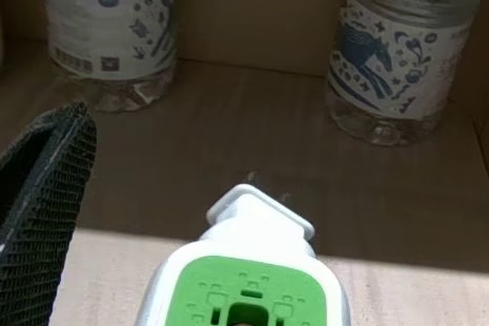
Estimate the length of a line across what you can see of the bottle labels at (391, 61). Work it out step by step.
Real size ~ 6.1 cm
Edges: (335, 46), (452, 78)
Size in pixels = sqrt((452 - 335)**2 + (78 - 46)**2) = 121 px
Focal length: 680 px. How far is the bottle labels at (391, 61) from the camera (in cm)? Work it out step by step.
Distance from the camera = focal length * real size / size in pixels = 680 * 6.1 / 121 = 34.3 cm
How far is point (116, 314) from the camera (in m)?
0.266
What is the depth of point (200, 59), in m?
0.408
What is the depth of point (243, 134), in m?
0.362
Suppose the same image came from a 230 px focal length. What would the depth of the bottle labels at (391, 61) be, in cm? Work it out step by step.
Distance from the camera = focal length * real size / size in pixels = 230 * 6.1 / 121 = 11.6 cm
